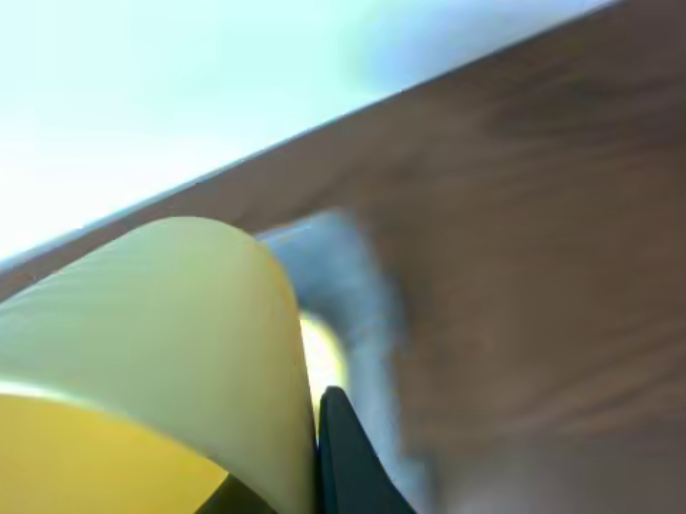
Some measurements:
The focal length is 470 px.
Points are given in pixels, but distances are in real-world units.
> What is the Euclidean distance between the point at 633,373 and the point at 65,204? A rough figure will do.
My estimate is 65 centimetres.
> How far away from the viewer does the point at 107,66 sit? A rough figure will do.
38 centimetres.
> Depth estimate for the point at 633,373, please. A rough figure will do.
36 centimetres, roughly.
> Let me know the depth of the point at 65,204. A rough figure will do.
Maybe 59 centimetres.
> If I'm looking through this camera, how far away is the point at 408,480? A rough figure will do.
Depth: 40 centimetres.
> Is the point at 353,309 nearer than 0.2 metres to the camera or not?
no
